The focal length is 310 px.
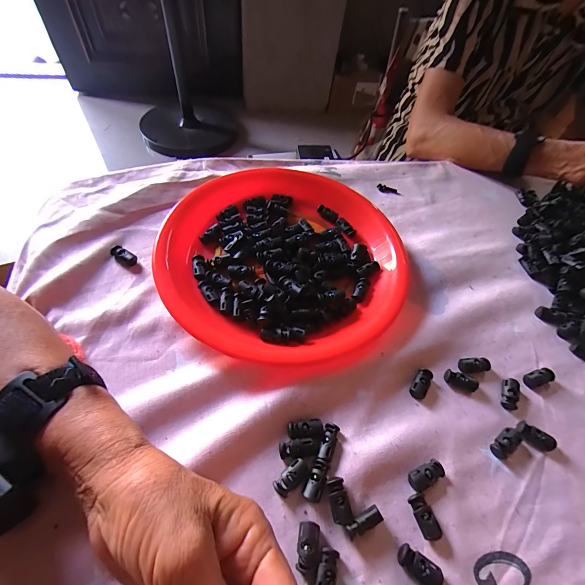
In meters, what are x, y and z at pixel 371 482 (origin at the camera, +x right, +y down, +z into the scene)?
(0.059, 0.143, 0.232)

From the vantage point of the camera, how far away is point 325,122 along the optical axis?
143.9 cm

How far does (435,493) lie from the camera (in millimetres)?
235

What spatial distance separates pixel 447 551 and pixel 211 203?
379 mm

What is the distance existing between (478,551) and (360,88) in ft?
5.46

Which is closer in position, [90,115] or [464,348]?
[464,348]

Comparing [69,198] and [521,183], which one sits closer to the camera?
[69,198]

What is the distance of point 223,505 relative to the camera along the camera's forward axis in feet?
0.56

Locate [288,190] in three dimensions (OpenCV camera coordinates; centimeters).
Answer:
(-0.6, -13.0, 39.2)

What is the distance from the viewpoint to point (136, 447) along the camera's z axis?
180 millimetres

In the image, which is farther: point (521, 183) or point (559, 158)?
point (521, 183)

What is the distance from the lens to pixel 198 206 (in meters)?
0.35

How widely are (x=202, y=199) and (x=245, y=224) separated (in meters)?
0.06

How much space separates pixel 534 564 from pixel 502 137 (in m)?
0.49

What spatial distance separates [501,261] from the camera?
1.243ft

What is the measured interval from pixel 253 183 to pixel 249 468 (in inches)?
12.14

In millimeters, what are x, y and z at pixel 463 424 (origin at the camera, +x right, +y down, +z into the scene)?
(147, 114, 267)

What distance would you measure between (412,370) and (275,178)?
27.3 cm

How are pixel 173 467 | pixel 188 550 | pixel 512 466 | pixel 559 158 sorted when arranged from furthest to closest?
pixel 559 158 → pixel 512 466 → pixel 173 467 → pixel 188 550

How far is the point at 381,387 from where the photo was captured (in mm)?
272

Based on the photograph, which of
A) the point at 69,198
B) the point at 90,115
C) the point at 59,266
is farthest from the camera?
the point at 90,115

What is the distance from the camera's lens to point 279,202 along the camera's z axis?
381 mm

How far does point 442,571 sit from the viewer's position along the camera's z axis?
0.682ft
